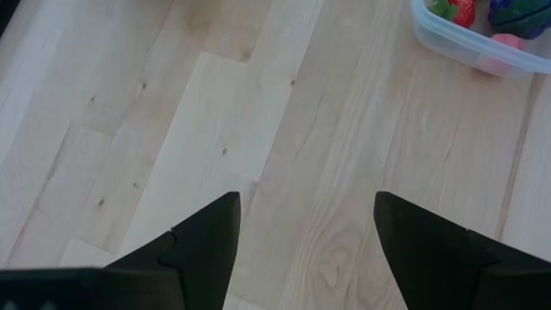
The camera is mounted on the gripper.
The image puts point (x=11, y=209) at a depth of 27.4 cm.
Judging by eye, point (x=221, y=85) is 27.3 cm from the camera.
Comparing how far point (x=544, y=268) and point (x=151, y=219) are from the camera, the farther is point (x=151, y=219).
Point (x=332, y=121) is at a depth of 25.5 cm.
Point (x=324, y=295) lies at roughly 23.2 cm from the camera.
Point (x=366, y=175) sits 24.4 cm from the camera.
